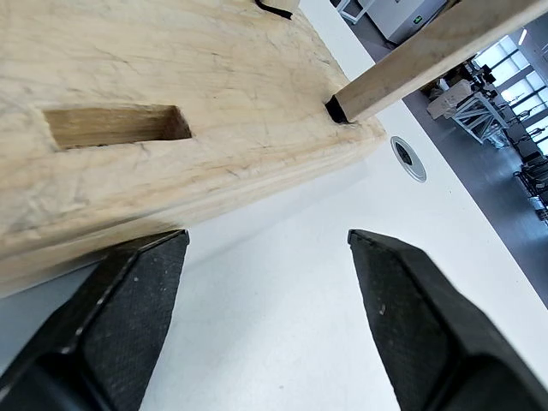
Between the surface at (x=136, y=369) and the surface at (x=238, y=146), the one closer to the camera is the surface at (x=136, y=369).
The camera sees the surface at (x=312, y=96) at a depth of 15.4 centimetres.
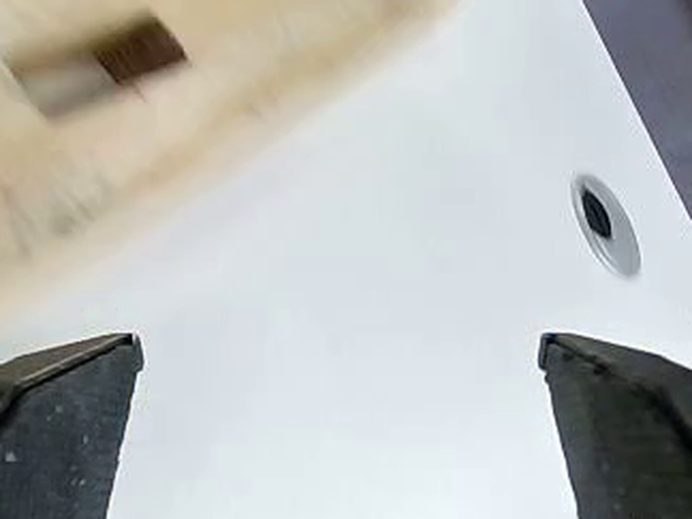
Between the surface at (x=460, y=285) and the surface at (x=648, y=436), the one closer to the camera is the surface at (x=648, y=436).
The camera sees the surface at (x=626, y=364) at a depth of 7.8 centimetres.
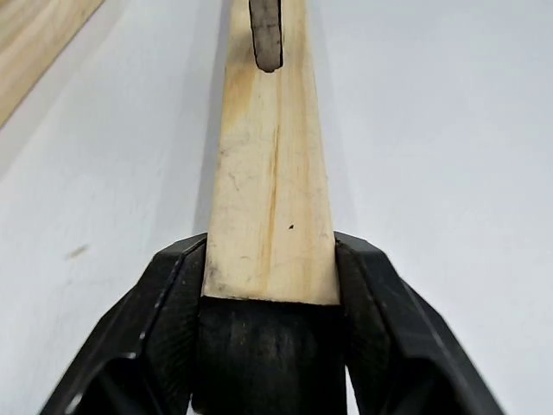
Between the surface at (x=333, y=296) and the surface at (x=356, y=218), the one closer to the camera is the surface at (x=333, y=296).
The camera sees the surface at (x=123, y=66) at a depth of 13.8 centimetres.
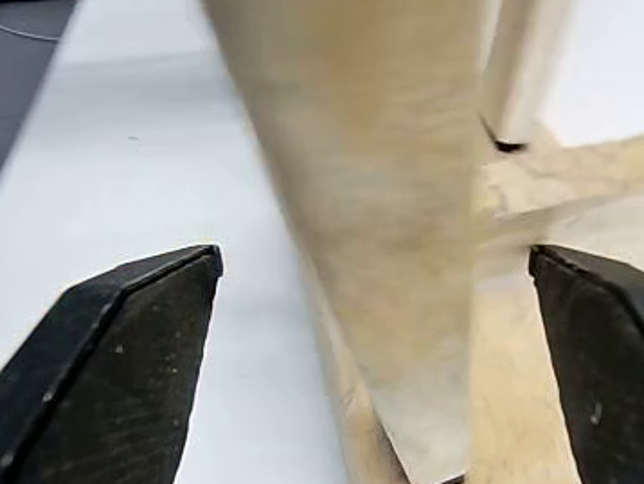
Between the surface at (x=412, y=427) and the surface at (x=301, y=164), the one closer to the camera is the surface at (x=301, y=164).
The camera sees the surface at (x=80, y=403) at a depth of 6.4 centimetres.
